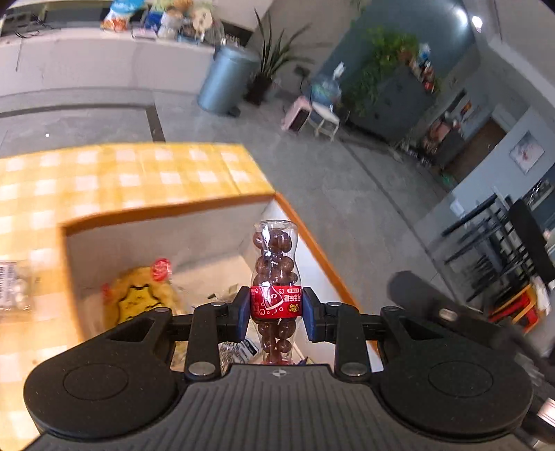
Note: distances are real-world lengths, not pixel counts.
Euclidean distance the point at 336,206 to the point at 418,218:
3.6 feet
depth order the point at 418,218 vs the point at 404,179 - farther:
The point at 404,179
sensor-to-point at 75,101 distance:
2.7 feet
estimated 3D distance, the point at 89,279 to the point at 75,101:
4.1 feet
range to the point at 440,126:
11.7 feet
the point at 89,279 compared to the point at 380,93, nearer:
The point at 89,279
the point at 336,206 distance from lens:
4.5 feet
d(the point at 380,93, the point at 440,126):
8.0 feet
